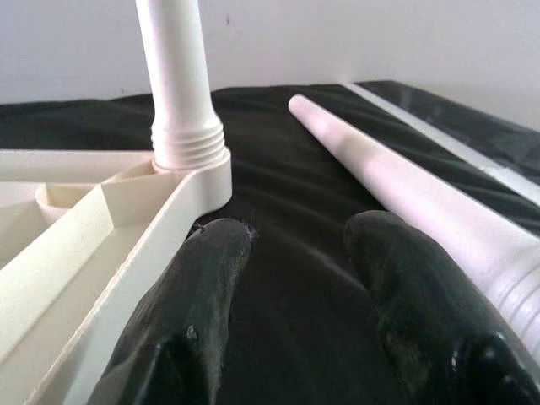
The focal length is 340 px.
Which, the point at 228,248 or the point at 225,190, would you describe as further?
the point at 225,190

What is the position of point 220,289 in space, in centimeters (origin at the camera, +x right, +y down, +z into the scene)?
(-1.0, 1.8, 6.8)

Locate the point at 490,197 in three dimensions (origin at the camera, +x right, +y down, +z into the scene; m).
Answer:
(0.201, -0.002, 0.310)

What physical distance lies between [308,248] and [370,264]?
0.148 metres

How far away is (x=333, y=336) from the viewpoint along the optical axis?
0.167m

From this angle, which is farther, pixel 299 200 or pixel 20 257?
pixel 299 200

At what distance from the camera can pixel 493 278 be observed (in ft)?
0.553

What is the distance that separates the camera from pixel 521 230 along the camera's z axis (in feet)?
0.593

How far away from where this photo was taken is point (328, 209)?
274 mm

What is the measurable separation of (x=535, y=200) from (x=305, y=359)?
0.887ft

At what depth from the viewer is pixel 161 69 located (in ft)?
0.698

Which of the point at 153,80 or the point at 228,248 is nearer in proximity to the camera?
the point at 228,248

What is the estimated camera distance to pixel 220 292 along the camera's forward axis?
0.222 ft

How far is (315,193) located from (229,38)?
15.16 inches

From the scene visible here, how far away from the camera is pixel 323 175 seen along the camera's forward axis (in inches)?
12.85

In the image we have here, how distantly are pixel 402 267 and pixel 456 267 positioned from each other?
0.033 ft

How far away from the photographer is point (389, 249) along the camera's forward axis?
77mm

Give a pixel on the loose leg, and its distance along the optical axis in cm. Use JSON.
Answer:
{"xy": [404, 185], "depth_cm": 24.7}
